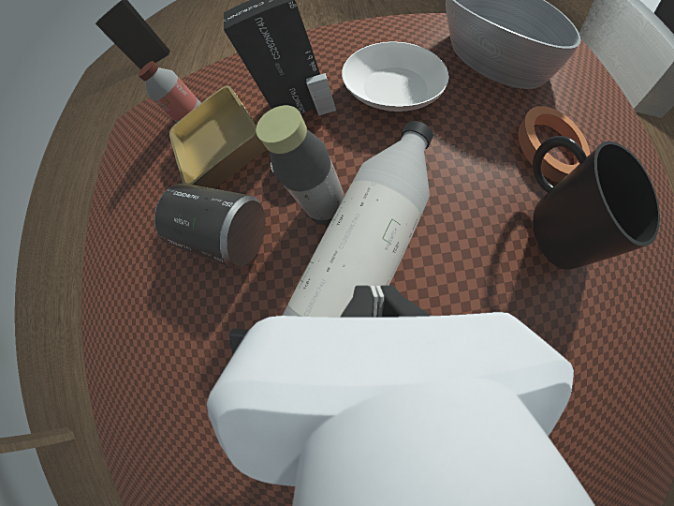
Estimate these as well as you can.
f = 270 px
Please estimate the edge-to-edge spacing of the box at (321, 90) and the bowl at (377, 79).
around 1.9 cm

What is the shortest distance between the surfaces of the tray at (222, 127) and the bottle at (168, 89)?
around 2.7 cm

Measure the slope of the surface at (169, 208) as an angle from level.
around 2°

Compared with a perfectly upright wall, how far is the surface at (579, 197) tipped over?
around 0°

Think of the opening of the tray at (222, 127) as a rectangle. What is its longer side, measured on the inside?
around 12.9 cm

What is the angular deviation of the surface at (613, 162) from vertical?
around 0°

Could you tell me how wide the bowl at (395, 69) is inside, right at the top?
around 13.0 cm

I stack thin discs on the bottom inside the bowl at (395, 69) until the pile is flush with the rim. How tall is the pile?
around 3.0 cm

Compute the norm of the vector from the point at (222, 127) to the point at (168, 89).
around 11.1 cm

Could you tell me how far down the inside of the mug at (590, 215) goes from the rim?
around 10.7 cm

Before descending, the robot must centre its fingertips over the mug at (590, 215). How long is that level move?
around 23.2 cm

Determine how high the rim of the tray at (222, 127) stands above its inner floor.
around 3.0 cm

